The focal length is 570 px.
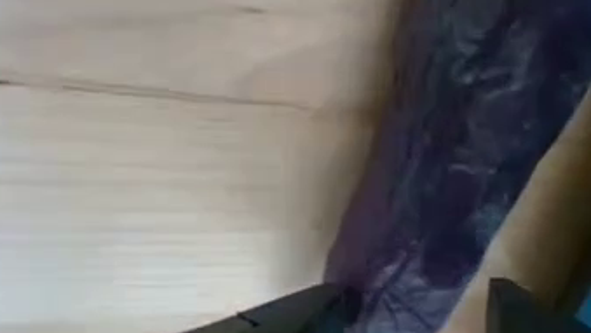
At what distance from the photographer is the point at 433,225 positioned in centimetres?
10.1

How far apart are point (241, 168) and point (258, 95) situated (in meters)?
0.013

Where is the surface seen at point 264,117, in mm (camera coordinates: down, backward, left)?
(-8, -95, 5)

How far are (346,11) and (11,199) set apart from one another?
58mm

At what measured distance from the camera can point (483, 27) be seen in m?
0.088

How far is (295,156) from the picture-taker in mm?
100

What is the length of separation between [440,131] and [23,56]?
2.48 inches

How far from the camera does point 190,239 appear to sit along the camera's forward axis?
10.1 centimetres

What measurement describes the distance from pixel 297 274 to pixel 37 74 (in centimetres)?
5.7

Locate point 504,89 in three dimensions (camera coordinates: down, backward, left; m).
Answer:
(-0.013, -0.091, -0.034)

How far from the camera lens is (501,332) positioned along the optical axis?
8.1cm

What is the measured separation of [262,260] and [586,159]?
7.8 cm

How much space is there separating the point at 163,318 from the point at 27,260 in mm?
25

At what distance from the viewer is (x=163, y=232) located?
9.9 centimetres

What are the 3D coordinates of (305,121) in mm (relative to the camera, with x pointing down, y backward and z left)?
(-8, -97, -2)

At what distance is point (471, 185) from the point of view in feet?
0.320

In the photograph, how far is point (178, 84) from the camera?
8.9 centimetres

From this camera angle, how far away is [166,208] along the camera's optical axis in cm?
9.7
